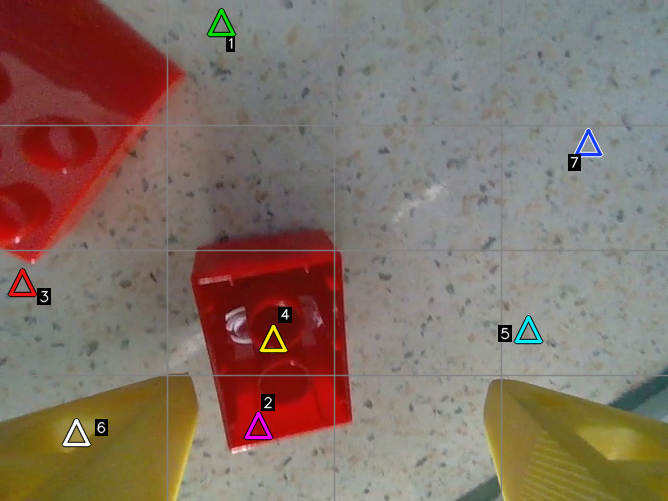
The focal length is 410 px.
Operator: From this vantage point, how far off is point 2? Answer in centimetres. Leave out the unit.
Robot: 10
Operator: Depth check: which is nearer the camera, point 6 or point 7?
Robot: point 6
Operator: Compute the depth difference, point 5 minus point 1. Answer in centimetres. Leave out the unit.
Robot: 5
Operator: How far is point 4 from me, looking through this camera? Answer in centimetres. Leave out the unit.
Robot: 9
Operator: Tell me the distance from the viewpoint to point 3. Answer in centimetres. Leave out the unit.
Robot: 10
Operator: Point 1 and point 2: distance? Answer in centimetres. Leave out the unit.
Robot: 9
